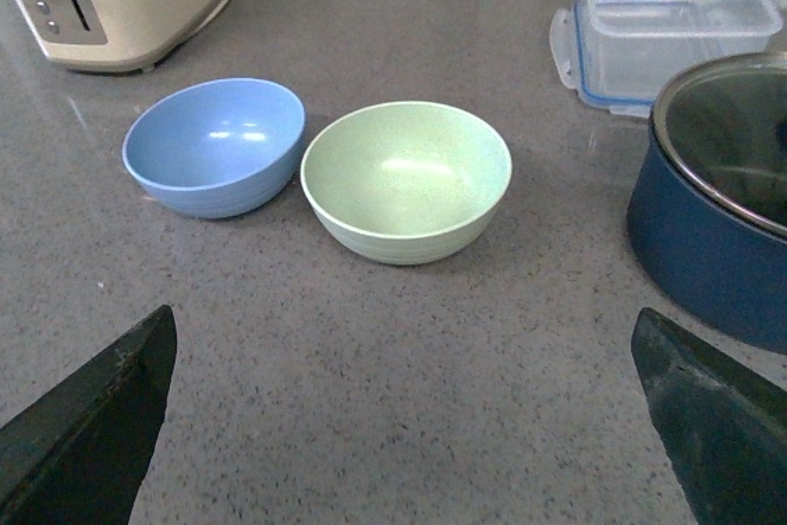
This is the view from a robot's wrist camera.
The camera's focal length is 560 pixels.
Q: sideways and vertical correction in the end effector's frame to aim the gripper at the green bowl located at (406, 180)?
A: 3.3 cm right, then 12.3 cm down.
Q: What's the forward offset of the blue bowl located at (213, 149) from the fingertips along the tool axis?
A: 32.8 cm.
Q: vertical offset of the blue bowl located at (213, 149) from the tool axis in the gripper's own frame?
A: 12.0 cm down.
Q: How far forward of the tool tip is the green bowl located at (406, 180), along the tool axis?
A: 28.3 cm.
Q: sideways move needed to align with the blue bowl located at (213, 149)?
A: 11.7 cm left.
